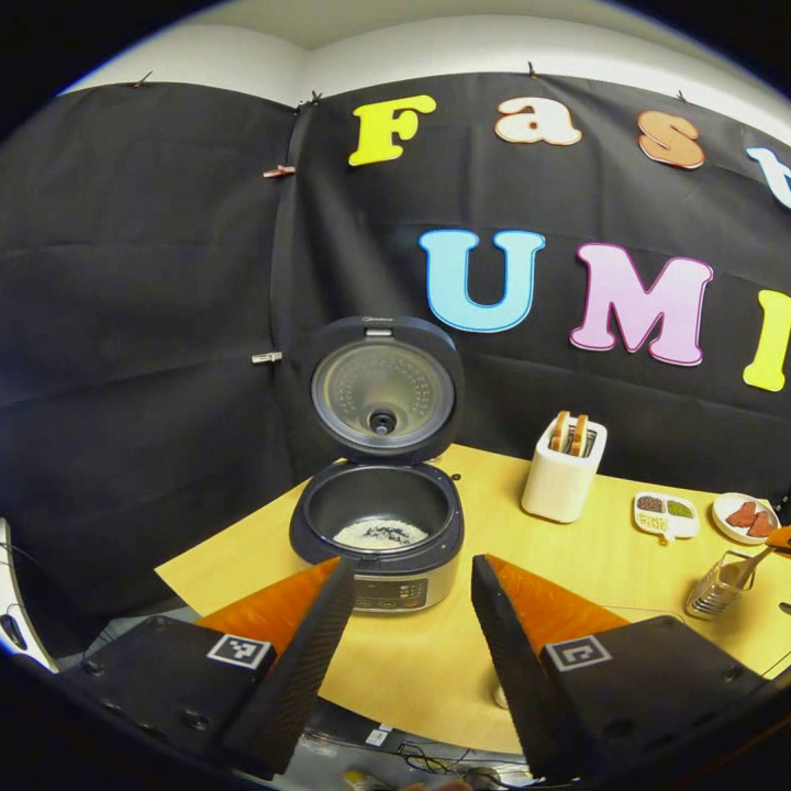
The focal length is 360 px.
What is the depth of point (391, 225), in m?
0.90
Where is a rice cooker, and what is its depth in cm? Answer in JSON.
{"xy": [379, 517], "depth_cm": 54.3}
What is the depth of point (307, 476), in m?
1.18
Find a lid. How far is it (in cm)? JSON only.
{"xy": [385, 360], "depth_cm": 47.0}
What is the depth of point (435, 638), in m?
0.37
